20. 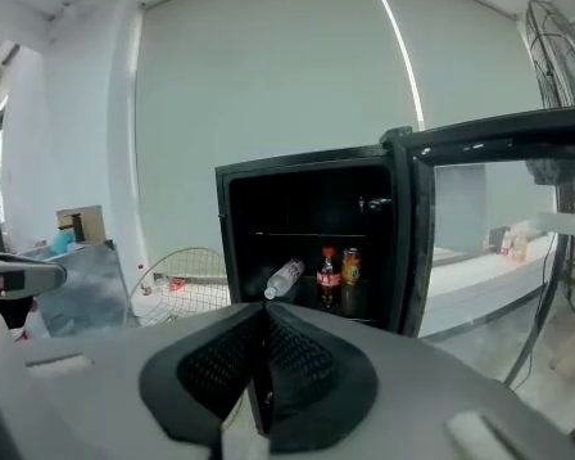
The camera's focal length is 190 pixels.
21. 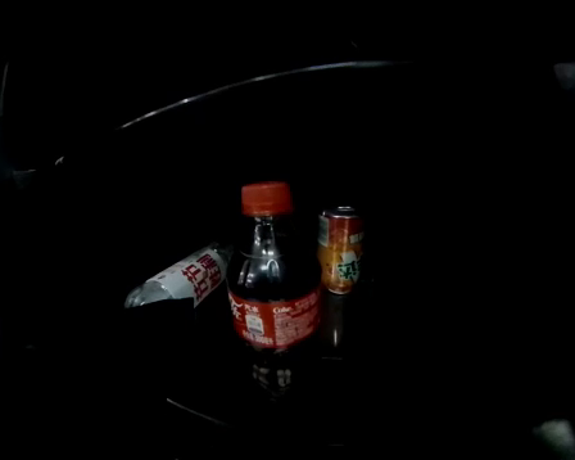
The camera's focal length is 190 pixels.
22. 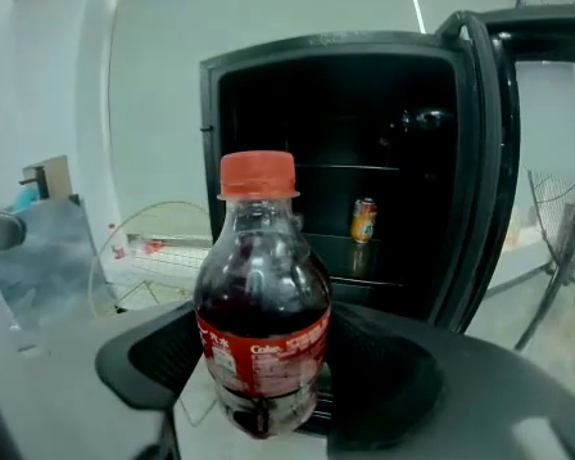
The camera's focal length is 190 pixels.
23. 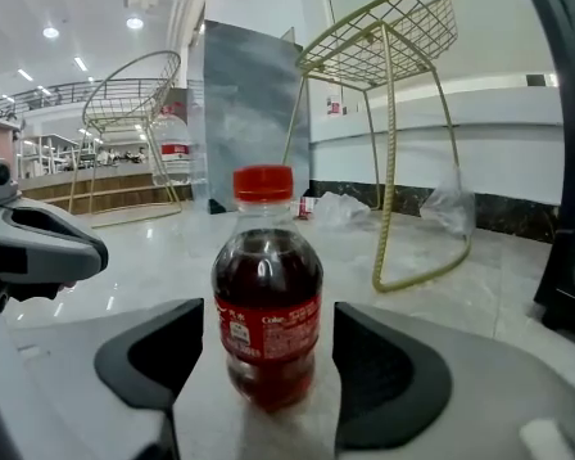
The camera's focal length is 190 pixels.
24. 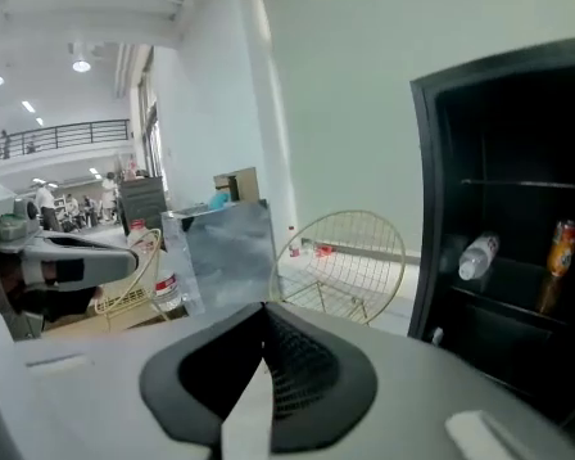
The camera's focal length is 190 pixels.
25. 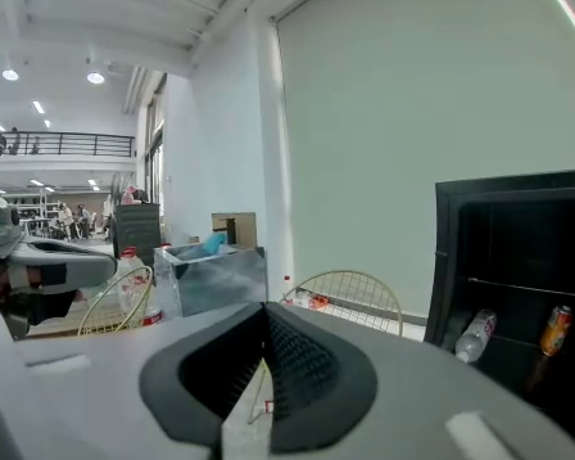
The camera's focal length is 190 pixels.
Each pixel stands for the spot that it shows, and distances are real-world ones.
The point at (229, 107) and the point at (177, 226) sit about 1.59 m from each other.
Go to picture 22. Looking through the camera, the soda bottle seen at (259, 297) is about 0.06 m away.
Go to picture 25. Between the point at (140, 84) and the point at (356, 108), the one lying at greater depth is the point at (140, 84).
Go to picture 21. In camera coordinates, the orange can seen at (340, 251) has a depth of 0.25 m.
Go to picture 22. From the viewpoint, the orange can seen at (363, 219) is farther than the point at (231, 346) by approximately 0.42 m.
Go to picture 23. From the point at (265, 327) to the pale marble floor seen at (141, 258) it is 0.38 m.
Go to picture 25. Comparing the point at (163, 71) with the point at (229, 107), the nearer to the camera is the point at (229, 107).
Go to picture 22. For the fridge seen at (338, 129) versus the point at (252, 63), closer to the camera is the point at (252, 63).
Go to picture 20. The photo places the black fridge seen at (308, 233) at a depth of 0.67 m.
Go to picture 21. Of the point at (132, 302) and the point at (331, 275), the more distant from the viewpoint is the point at (331, 275).
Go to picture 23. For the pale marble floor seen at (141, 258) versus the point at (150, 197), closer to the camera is the pale marble floor seen at (141, 258).
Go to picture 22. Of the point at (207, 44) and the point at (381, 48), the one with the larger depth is the point at (207, 44).
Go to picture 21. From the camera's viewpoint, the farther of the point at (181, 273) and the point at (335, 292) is the point at (335, 292).
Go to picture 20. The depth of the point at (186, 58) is 0.83 m.
